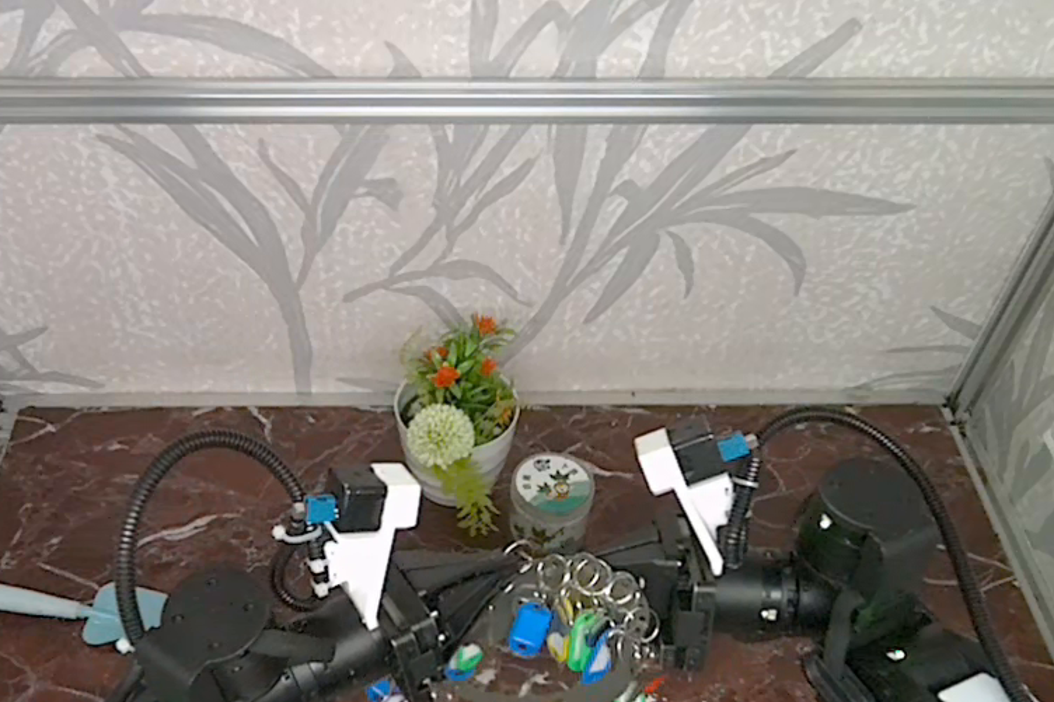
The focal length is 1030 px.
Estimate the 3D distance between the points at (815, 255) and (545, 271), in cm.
29.7
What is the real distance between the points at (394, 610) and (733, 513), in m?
0.22
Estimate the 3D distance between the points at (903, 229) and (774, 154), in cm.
18.7
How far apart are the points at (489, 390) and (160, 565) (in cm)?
39.4
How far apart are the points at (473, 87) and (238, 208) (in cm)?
27.7
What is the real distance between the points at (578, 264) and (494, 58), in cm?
25.6
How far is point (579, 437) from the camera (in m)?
1.21
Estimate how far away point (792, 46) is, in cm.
96.2
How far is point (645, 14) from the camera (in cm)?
93.8
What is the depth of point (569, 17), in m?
0.94
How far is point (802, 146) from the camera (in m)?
1.04
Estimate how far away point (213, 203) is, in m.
1.08
